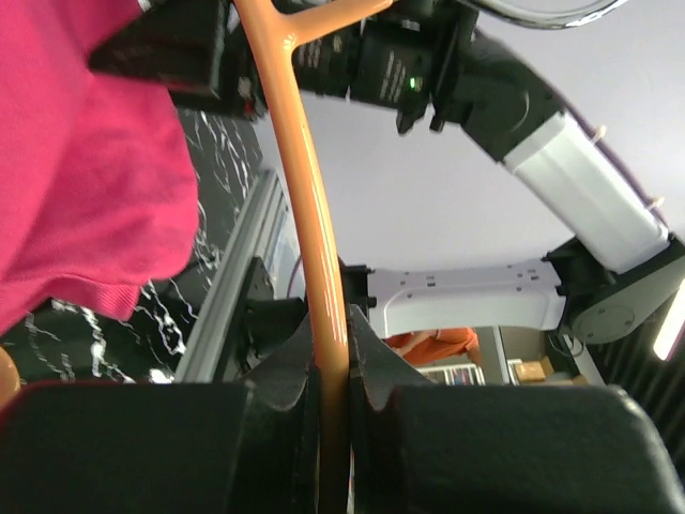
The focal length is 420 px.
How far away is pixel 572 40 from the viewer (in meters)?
0.559

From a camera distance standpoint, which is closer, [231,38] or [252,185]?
[231,38]

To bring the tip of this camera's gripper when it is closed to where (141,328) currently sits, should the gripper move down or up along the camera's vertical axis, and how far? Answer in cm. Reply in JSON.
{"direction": "down", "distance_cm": 3.0}

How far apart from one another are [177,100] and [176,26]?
0.106m

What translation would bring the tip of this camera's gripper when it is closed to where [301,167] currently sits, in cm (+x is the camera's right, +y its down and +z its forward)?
(-0.6, -3.7, -6.9)

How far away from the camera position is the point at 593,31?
0.552 m

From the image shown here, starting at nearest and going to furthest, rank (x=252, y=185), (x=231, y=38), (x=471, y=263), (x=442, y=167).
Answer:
(x=231, y=38)
(x=252, y=185)
(x=442, y=167)
(x=471, y=263)

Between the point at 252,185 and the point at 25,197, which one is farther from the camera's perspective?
the point at 252,185

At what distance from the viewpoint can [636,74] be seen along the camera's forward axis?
22.93 inches

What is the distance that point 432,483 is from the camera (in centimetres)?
3.6

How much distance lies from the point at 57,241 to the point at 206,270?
0.740 ft

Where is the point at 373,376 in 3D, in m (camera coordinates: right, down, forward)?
(0.006, 0.024, 0.085)

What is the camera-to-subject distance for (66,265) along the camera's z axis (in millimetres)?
185

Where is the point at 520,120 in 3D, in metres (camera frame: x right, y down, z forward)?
(0.123, -0.097, 0.288)

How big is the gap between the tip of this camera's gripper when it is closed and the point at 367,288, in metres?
0.291

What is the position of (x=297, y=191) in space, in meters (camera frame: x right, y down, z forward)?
(-0.009, -0.014, 0.081)

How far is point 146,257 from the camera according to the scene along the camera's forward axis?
21.9 centimetres

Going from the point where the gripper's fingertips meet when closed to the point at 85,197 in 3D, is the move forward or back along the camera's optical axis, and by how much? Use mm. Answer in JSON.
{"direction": "forward", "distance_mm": 65}

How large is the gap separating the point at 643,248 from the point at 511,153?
15.7 centimetres

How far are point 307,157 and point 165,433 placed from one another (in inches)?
2.33

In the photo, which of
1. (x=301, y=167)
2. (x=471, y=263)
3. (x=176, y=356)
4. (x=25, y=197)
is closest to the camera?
(x=301, y=167)

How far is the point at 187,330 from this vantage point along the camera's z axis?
36.2 cm

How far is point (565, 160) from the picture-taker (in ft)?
1.023

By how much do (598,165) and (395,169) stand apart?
0.393m

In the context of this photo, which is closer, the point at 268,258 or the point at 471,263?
the point at 268,258

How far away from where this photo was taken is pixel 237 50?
25.2 centimetres

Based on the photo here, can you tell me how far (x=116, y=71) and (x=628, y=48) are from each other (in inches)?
25.15
